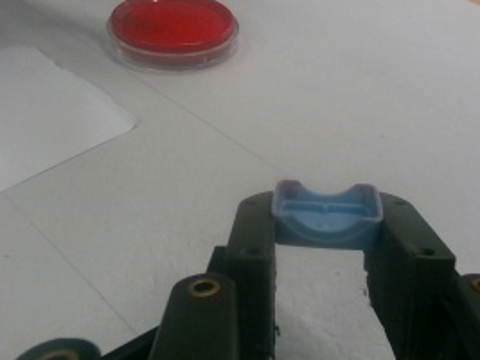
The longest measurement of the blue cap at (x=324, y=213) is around 0.9 inches.
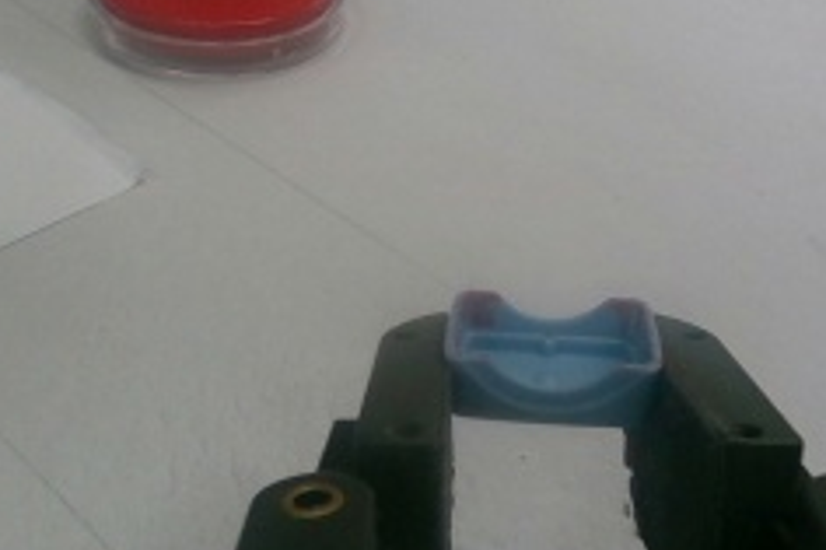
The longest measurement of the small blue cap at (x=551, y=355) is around 0.9 inches.
